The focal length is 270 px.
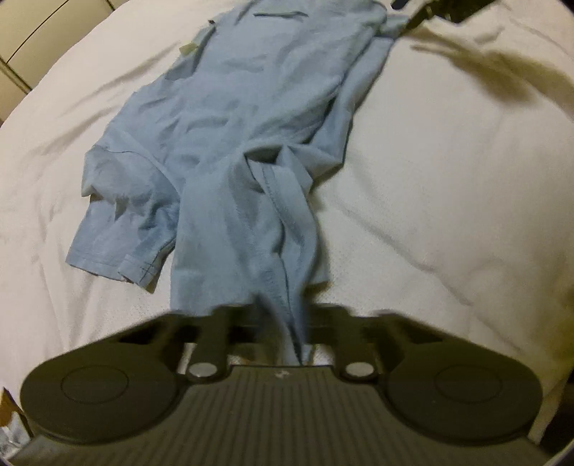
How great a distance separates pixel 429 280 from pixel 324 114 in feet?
0.514

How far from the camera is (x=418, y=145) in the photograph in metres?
0.172

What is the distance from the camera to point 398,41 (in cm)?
22.8

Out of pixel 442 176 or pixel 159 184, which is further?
pixel 159 184

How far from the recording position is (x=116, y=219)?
8.17 inches

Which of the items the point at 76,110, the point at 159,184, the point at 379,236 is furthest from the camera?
the point at 76,110

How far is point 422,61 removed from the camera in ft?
0.679

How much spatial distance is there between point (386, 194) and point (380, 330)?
0.362 ft

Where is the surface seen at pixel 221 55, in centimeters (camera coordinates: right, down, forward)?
(-7.6, -21.3, 26.3)

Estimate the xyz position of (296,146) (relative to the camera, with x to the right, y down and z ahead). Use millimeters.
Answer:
(8, -62, 186)

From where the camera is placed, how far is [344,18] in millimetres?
259

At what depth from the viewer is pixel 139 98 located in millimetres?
266

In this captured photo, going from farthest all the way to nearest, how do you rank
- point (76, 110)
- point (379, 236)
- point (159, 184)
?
point (76, 110) > point (159, 184) > point (379, 236)

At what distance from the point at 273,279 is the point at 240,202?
0.054 meters

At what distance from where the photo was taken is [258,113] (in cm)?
22.0

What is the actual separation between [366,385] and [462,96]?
246 mm

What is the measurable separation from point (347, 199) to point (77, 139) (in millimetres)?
367

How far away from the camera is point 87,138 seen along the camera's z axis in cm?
26.9

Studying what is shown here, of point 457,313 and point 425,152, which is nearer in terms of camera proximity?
point 457,313

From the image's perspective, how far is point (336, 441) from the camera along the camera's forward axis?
0.039m

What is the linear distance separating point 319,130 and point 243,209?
96 millimetres

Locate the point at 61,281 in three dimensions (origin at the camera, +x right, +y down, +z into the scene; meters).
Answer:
(-0.230, 0.050, 0.199)
